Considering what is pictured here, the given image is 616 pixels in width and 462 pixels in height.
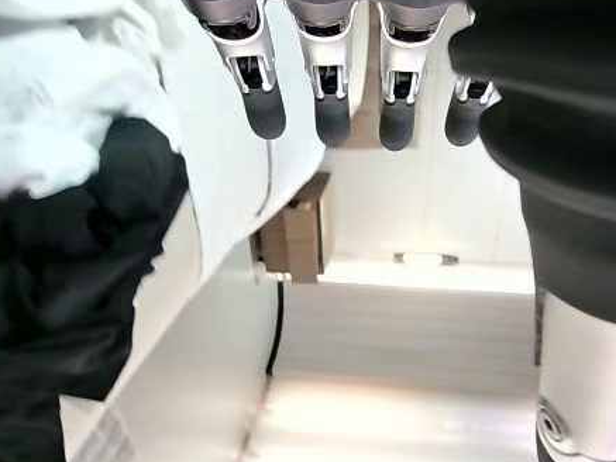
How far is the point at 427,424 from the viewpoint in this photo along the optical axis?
2.24m

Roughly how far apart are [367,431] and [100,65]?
89.22 inches

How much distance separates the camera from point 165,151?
0.48m

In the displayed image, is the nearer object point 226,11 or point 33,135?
point 226,11

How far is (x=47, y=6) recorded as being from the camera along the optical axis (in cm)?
37.5

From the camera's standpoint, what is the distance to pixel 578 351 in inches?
2.39

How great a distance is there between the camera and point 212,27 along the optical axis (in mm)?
117

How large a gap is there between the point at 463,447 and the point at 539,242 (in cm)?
245.7

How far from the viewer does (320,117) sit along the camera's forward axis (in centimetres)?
16.9

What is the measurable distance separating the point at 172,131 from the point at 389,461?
2.12 meters

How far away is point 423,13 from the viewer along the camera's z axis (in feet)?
0.34

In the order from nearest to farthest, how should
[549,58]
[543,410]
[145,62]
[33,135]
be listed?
[549,58], [543,410], [33,135], [145,62]

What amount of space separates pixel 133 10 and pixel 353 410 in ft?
7.47

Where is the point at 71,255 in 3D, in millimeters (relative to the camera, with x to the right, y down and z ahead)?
(-187, 21, 381)

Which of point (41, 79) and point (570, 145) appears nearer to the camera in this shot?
point (570, 145)

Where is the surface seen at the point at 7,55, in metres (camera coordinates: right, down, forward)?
(-0.215, -0.127, 0.352)

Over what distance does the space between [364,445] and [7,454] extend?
6.939 feet

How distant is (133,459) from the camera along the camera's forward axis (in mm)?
1409

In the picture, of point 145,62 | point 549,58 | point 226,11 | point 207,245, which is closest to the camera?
point 549,58

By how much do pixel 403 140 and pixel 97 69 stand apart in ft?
1.10

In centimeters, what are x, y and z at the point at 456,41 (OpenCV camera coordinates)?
(2.2, -2.8, 6.4)

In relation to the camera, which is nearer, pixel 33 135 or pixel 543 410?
pixel 543 410

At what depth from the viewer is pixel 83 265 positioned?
0.39m
